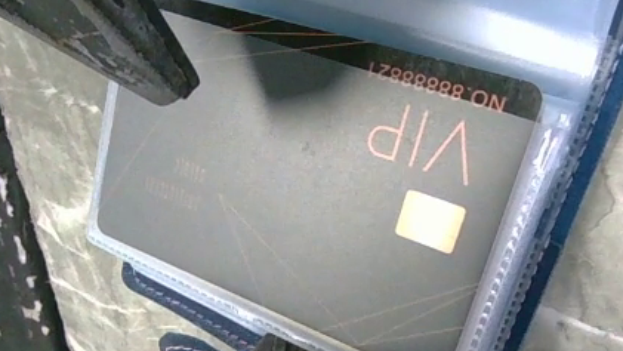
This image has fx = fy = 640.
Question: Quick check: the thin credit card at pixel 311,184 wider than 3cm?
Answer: Yes.

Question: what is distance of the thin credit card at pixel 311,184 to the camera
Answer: Around 12.3cm.

